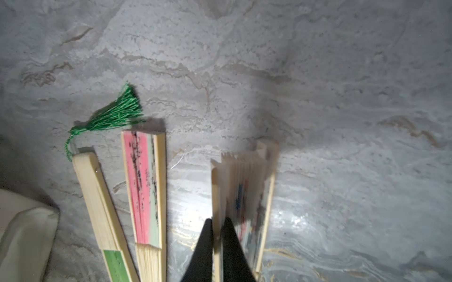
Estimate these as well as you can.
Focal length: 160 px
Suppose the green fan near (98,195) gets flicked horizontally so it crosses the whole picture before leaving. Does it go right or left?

Right

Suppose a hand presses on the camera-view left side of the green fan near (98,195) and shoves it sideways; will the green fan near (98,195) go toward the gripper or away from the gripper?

Toward the gripper

